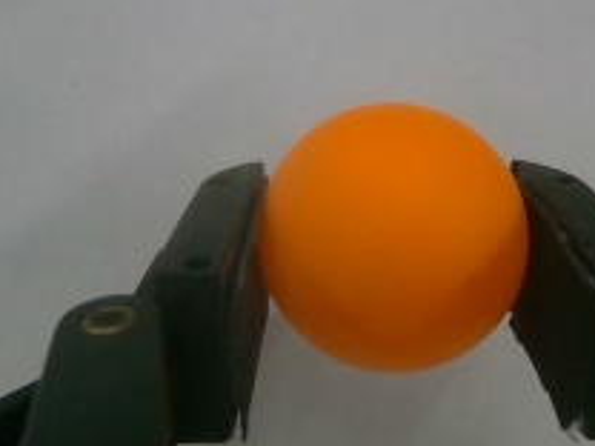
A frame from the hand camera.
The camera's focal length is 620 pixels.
Prompt: Where along the depth axis is the ball at <393, 233>, counting from the camera? Report lengths in cm.
Response: 6.8

Prompt: From where this photo was taken, how far away is point <210, 407>? Report lengths in cm.
Response: 7.6

Prompt: At what distance from the camera does point <316, 204> appear? Report lengths in cm.
Response: 7.2

Prompt: Now find how far point <459, 364> is from the ball at <393, 233>. Report lengths in cm.
Response: 9.0

Prompt: What's the distance to point <44, 170> from the camera position? Report lengths in cm.
Response: 14.4

Prompt: I'm wondering how far point <190, 187> is from point <44, 170>. Report lengths in cm.
Response: 3.3

Prompt: depth from camera for point <459, 364>
Report lengths in cm.
Response: 14.7

Prompt: Estimate the true distance between point <41, 87> and point <210, 407>. Report lengths in cm.
Response: 10.7

